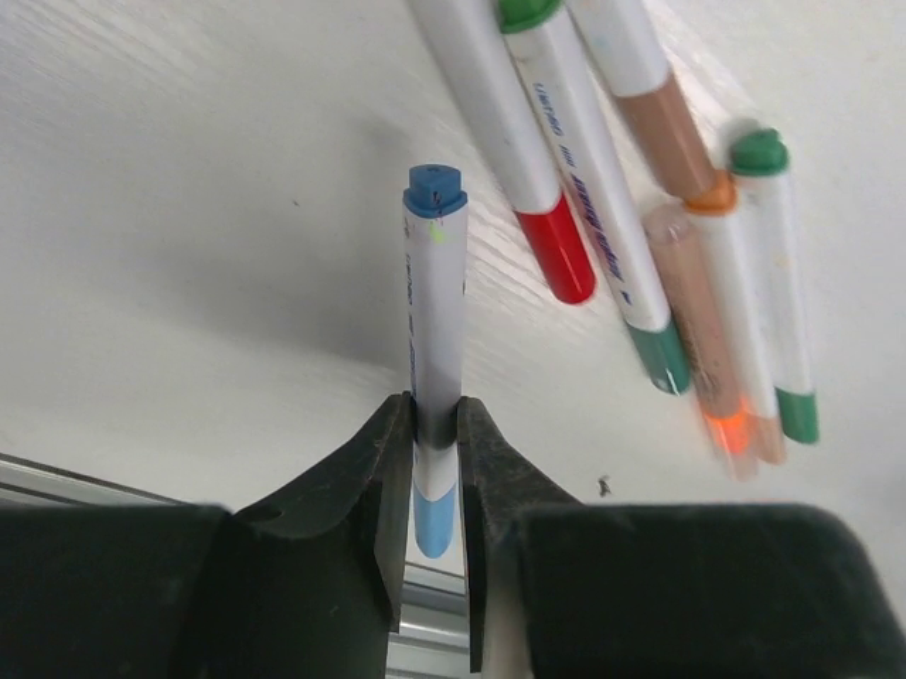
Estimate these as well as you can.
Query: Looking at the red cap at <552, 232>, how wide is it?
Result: 1.2 cm wide.
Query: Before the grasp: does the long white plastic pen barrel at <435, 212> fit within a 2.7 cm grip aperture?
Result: yep
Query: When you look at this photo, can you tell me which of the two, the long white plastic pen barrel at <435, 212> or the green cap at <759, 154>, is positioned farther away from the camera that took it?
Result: The green cap is the more distant one.
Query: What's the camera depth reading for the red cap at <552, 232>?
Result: Close to 13.3 cm.
